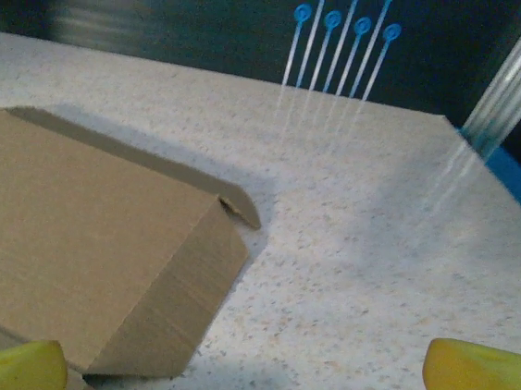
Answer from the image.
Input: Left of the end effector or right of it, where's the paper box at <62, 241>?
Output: Left
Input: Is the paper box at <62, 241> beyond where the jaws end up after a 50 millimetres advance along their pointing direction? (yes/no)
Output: Yes
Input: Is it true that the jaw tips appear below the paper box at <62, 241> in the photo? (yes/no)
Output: Yes
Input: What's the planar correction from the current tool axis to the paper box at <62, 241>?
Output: 96 millimetres to the left, 21 millimetres down
